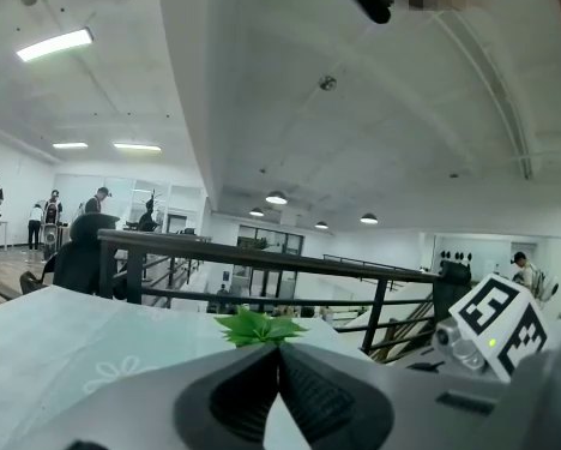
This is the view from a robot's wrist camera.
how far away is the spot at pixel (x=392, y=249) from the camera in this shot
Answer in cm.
The spot at pixel (x=392, y=249) sits about 597 cm away.
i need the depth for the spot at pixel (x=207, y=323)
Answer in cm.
Its depth is about 53 cm.
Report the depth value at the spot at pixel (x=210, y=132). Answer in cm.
I'd say 210 cm.
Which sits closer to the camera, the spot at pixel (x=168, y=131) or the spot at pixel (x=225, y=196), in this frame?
the spot at pixel (x=168, y=131)
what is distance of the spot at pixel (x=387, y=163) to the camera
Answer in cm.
That's 420 cm.
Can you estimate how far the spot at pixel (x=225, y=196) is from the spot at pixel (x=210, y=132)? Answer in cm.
Just about 481 cm.
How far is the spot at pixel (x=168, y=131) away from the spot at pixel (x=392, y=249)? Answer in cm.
approx 779 cm
